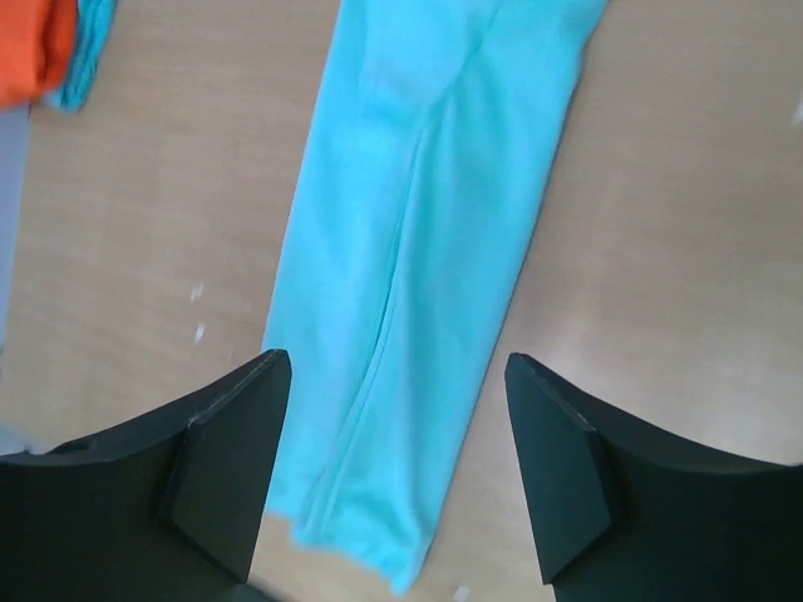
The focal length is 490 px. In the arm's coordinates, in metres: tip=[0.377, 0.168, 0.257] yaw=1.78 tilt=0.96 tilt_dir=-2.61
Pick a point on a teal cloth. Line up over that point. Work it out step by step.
Teal cloth: at (444, 97)
Where the gripper would land: (530, 329)
Offset right in the image: about -0.054 m
Offset up in the image: about 0.166 m
Image right, in the arm's axes = (cos(yaw), sin(yaw)) = (cos(1.78), sin(1.78)) = (-0.208, 0.978)
Image up, in the arm's axes = (-sin(yaw), cos(yaw)) = (-0.978, -0.208)
Move = offset right * image right + offset up * image up = -0.054 * (-0.208, 0.978) + 0.166 * (-0.978, -0.208) = (-0.151, -0.087) m
Target = tip + move = (0.377, 0.168) + (-0.151, -0.087) = (0.226, 0.081) m
Distance to move = sqrt((-0.151)^2 + (-0.087)^2) = 0.174 m
Already lined up (within 0.02 m)? 0.174 >= 0.02, so no
